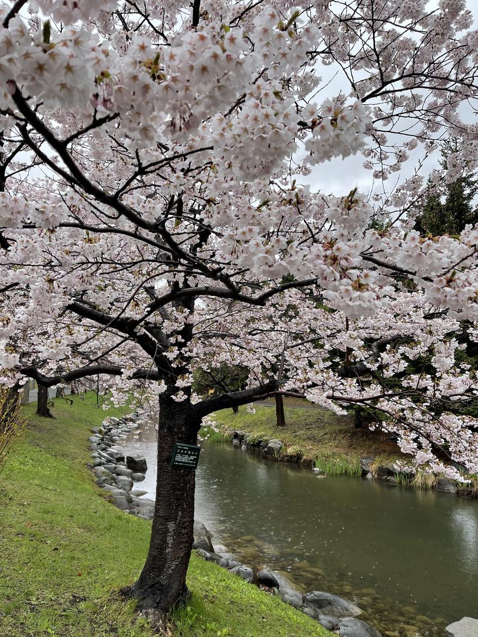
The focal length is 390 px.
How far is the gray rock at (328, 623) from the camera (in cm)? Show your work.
Opposite edges: (317, 620), (337, 625)
Physical span ≈ 28.4 cm
Apparent span = √((337 − 317)² + (625 − 620)²) = 21 px
Depth = focal length × physical span / apparent span = 390 × 28.4 / 21 = 527.4 cm
